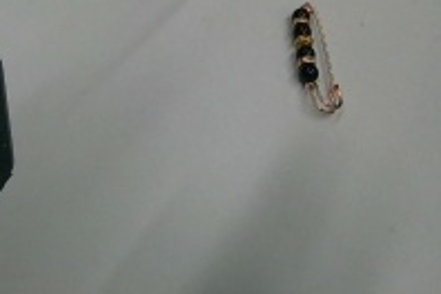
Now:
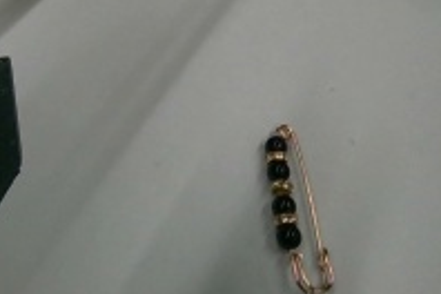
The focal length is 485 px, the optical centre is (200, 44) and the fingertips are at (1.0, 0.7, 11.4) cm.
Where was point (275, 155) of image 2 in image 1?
[300, 20]
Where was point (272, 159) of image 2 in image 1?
[298, 22]
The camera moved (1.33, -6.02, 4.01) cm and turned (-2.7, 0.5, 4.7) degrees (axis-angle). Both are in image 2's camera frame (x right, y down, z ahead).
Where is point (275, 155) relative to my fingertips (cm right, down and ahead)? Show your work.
Match in image 1: (300, 20)
Lens distortion: small
Without the rotation = (300, 20) rotated by (2.7, -0.5, -4.7) degrees = (293, -11)
Shift in y = -11 - 155 = -166 px
Pixels from centre = -11 - 44 = -55 px
Depth = (focal length * move down - pixels from centre * move ahead) / shift = (485 * (-6.02) - (-55) * 4.01) / (-166) = (-2919.7 - (-220.55)) / (-166) = -2699.15 / (-166) = 16.3 cm
Right of the camera = (x - centre x) * depth / focal length = (275 - 200) * 16.3 / 485 = 2.5 cm
Down from the camera = (y - centre y) * depth / focal length = (155 - 44) * 16.3 / 485 = 3.7 cm
From the fingertips = (right, down, depth) - fingertips = (2.5, 3.7, 16.3) - (1.0, 0.7, 11.4) = (1.5, 3.0, 4.9) cm
Between the fingers? no
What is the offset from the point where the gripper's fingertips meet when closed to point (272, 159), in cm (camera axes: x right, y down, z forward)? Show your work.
Match in image 1: (298, 22)
Lens distortion: small
Without the rotation = (298, 22) rotated by (2.7, -0.5, -4.7) degrees = (291, -9)
Shift in y = -9 - 159 = -168 px
Pixels from centre = -9 - 44 = -53 px
Depth = (focal length * move down - pixels from centre * move ahead) / shift = (485 * (-6.02) - (-53) * 4.01) / (-168) = (-2919.7 - (-212.53)) / (-168) = -2707.17 / (-168) = 16.1 cm
Right of the camera = (x - centre x) * depth / focal length = (272 - 200) * 16.1 / 485 = 2.4 cm
Down from the camera = (y - centre y) * depth / focal length = (159 - 44) * 16.1 / 485 = 3.8 cm
From the fingertips = (right, down, depth) - fingertips = (2.4, 3.8, 16.1) - (1.0, 0.7, 11.4) = (1.4, 3.1, 4.7) cm
Between the fingers? no
